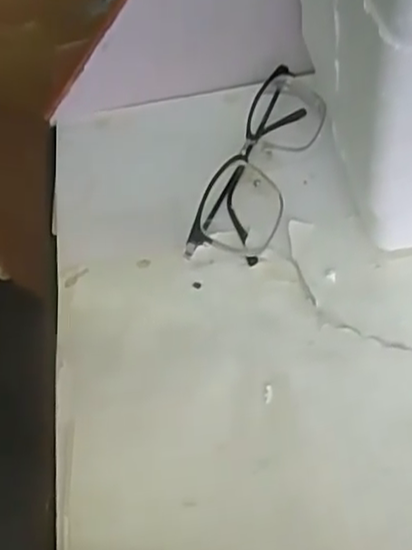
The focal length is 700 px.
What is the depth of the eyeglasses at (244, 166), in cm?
39.7
